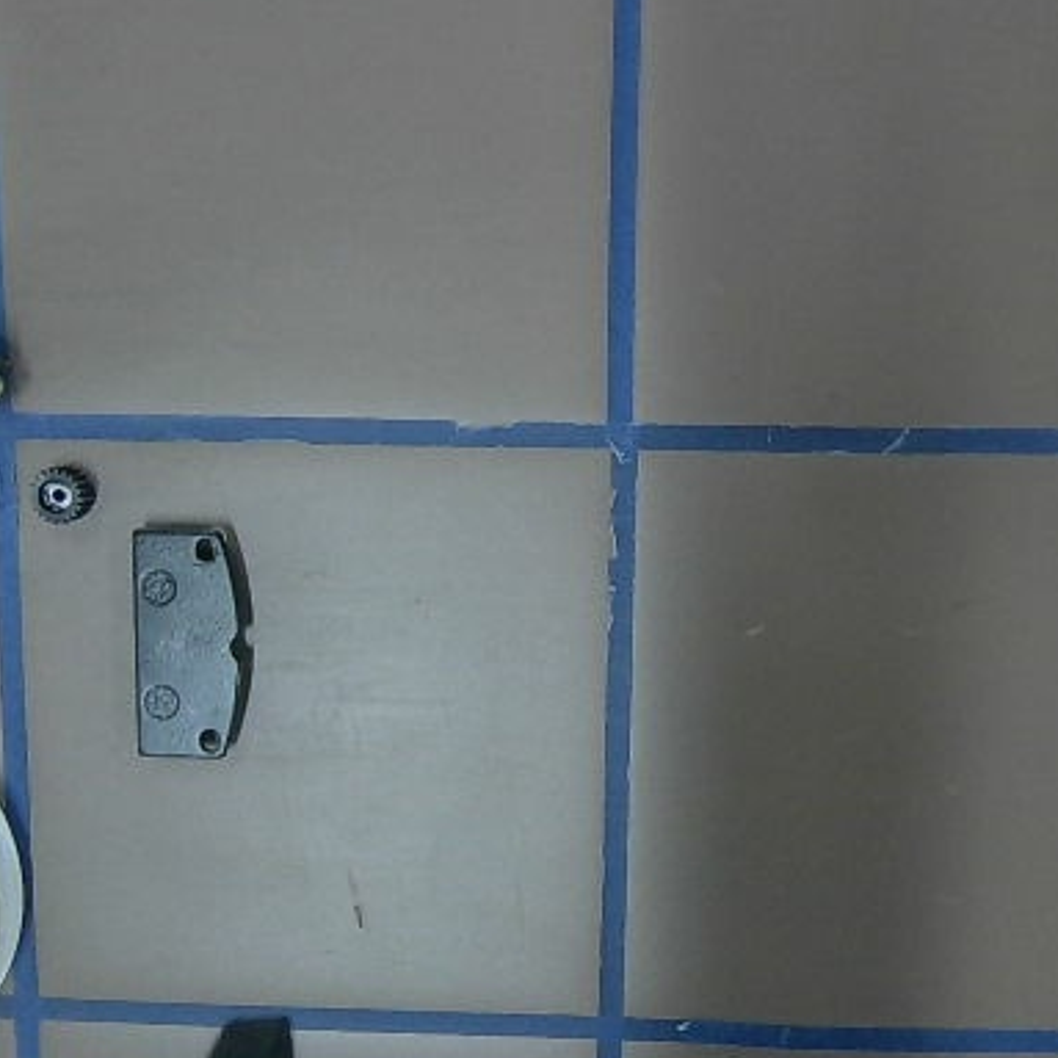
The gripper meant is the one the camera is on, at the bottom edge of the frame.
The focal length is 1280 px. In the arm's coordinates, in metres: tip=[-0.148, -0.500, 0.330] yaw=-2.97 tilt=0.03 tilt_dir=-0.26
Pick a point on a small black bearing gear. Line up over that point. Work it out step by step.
Small black bearing gear: at (62, 490)
Going straight down, the gripper lands at: (643, 641)
Gap right in the picture ≈ -0.221 m
Gap up in the picture ≈ 0.064 m
Picture right, in the arm's axes = (cos(yaw), sin(yaw)) = (cos(-2.97), sin(-2.97)) = (-0.985, -0.171)
Picture up, in the arm's axes = (-sin(yaw), cos(yaw)) = (0.171, -0.985)
Move = gap right · picture right + gap up · picture up = -0.221 · (-0.985, -0.171) + 0.064 · (0.171, -0.985) = (0.229, -0.025) m
Target = tip + move = (-0.148, -0.500) + (0.229, -0.025) = (0.081, -0.525) m
Distance to move = √(0.229² + (-0.025)²) = 0.230 m
Lined up already (within 0.02 m)? 0.230 ≥ 0.02, so no
